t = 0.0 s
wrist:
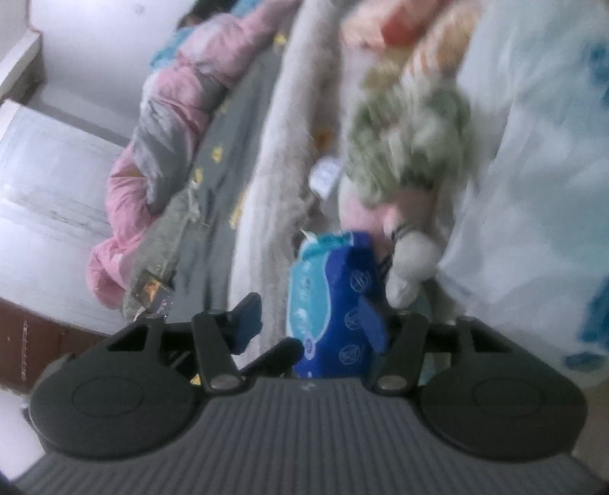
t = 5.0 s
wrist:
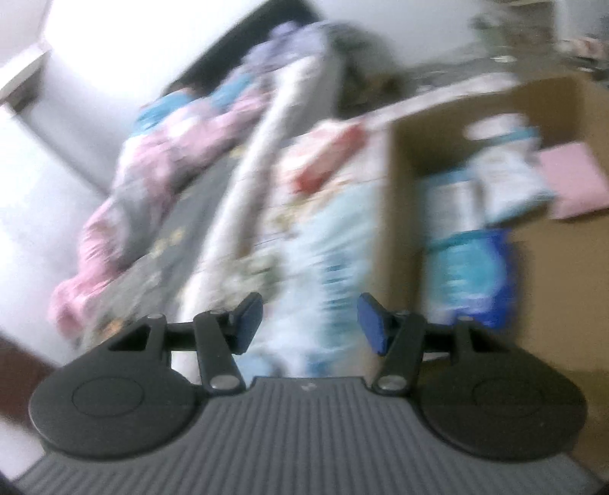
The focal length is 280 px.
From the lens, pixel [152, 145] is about 116.9 cm away.
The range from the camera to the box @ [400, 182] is 31.8 cm.
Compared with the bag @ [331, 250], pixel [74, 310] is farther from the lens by 59.6 cm.
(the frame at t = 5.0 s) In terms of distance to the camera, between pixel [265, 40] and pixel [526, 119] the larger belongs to pixel [265, 40].
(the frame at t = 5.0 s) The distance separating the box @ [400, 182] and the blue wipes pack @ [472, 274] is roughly 13.4 cm.
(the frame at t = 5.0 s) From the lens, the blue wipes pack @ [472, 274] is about 24.9 cm away.
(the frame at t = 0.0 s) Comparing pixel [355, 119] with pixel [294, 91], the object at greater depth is pixel [294, 91].
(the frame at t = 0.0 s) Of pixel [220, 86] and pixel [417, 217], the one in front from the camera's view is pixel [417, 217].
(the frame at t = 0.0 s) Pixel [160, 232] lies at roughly 64.9 cm from the camera.
